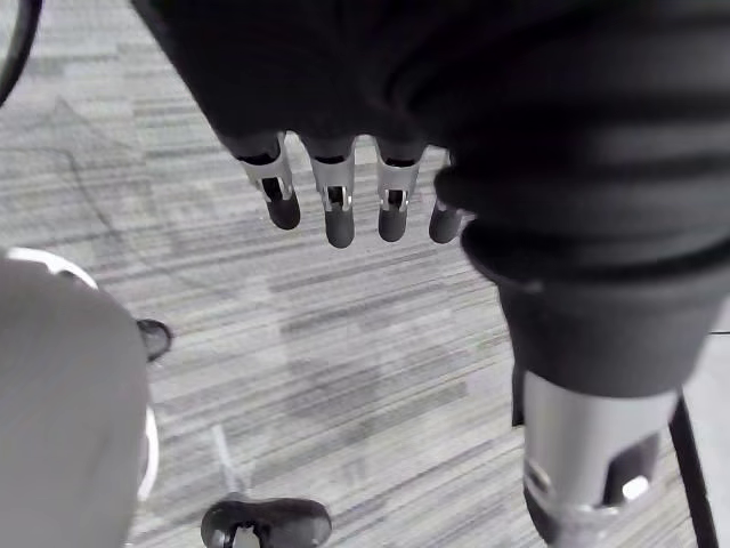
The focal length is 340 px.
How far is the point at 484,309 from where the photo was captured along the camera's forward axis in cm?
69.9

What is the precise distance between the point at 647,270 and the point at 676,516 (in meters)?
1.189

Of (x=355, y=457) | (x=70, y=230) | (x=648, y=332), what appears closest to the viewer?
(x=648, y=332)

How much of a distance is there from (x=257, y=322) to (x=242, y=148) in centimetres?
46.8

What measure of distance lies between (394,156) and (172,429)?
53.2 centimetres

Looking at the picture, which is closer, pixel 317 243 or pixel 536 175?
pixel 536 175

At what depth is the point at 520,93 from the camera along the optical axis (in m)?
0.068

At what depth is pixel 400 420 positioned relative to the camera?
0.610m

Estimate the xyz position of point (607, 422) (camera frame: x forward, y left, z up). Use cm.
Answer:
(5.4, -3.6, -2.1)

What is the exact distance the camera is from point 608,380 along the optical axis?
1.91 inches

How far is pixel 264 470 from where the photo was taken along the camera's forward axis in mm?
523

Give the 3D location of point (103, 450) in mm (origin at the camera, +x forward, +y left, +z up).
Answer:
(185, 145, -88)

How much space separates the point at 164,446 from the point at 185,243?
0.289m

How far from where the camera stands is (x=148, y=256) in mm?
503

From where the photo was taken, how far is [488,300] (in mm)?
706

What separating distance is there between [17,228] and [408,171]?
57.9cm

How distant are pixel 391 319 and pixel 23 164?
0.576 m

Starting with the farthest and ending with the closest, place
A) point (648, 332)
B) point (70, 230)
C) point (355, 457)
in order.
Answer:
point (355, 457) → point (70, 230) → point (648, 332)

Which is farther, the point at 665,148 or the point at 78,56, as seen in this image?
the point at 78,56

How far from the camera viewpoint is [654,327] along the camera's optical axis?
0.139 feet

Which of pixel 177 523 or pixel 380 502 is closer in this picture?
pixel 177 523

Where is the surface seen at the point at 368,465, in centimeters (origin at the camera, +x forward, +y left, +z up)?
(58.1, 0.8, -30.2)

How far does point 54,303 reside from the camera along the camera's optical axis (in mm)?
188
